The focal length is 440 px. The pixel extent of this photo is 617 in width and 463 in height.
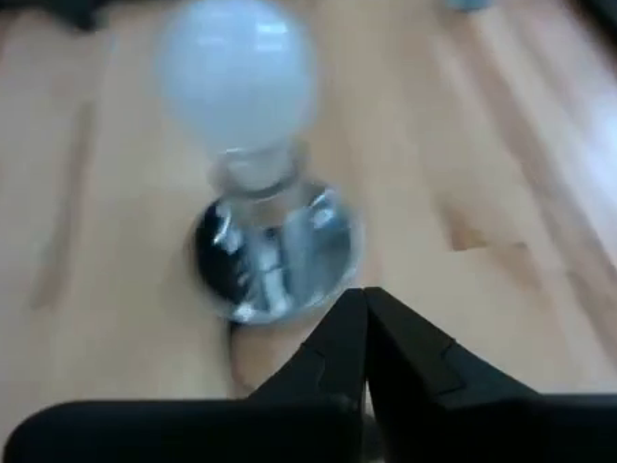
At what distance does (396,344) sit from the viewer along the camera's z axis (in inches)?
2.97

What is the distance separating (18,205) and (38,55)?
0.165 m

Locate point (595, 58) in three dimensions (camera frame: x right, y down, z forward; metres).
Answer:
(0.236, -0.143, 0.350)

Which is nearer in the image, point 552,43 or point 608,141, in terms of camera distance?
point 608,141

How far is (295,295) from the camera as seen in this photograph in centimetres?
24.0

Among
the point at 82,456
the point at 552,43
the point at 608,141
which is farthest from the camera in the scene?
the point at 552,43

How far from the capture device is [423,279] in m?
0.253

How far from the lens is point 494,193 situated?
0.283m

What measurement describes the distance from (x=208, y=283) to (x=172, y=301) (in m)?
0.023

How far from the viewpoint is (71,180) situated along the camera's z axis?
311 mm

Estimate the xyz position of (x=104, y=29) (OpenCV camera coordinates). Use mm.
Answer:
(-182, -181, 405)

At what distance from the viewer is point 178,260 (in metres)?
0.271

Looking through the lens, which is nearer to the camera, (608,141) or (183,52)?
(183,52)

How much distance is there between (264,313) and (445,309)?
0.326 feet

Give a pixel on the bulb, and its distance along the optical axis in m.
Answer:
(236, 73), 0.160 m

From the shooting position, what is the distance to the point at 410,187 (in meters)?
0.289

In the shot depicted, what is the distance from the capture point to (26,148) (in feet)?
1.085
